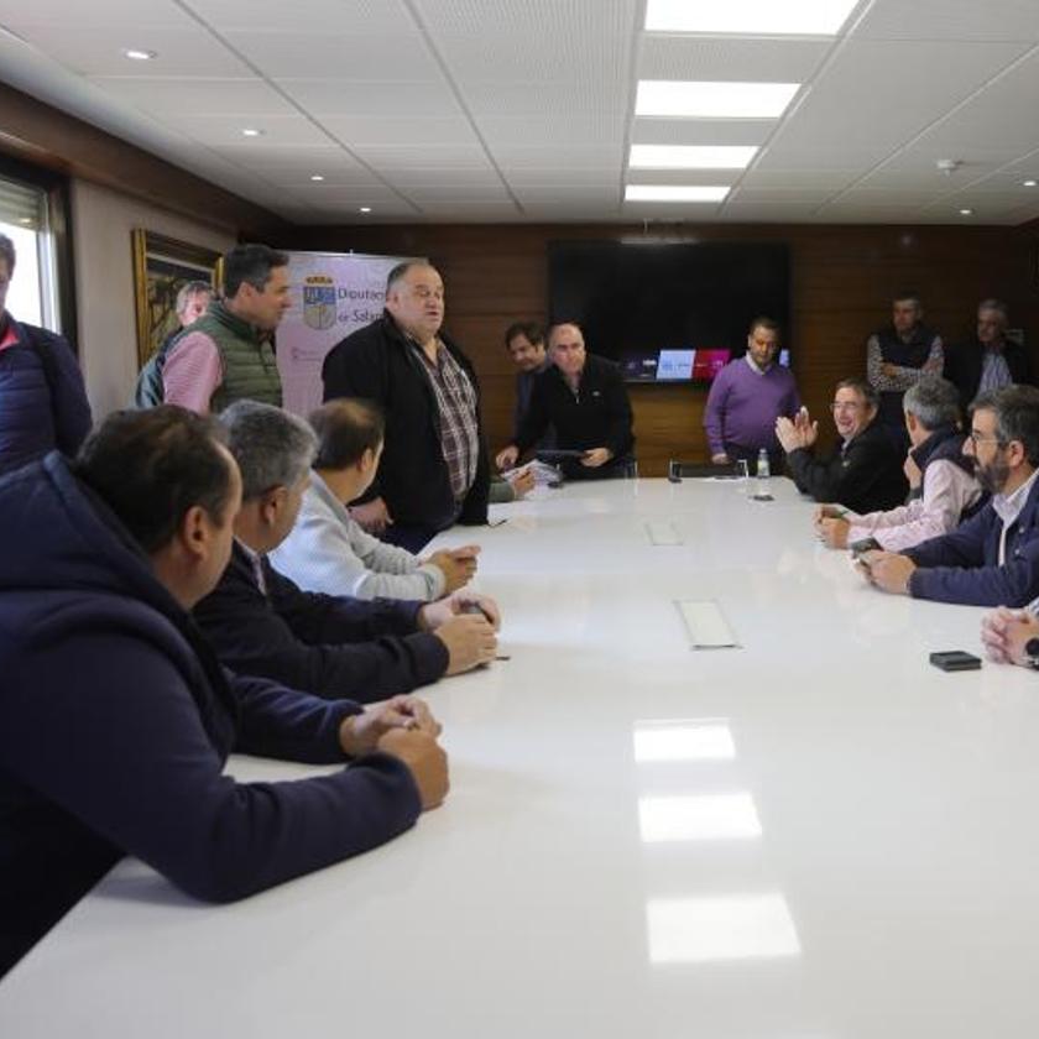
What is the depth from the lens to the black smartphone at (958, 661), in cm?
205.9
